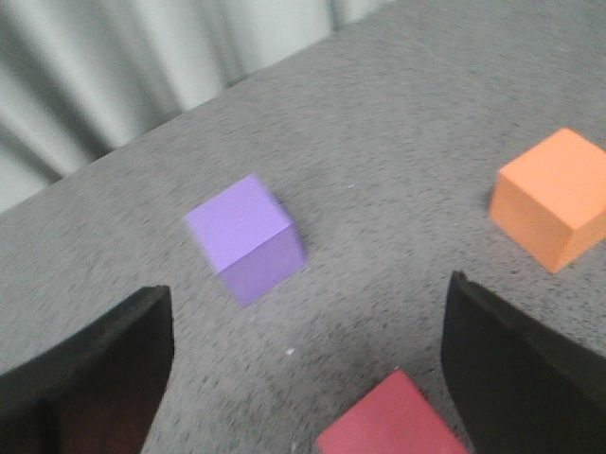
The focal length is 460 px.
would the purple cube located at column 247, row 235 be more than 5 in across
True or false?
false
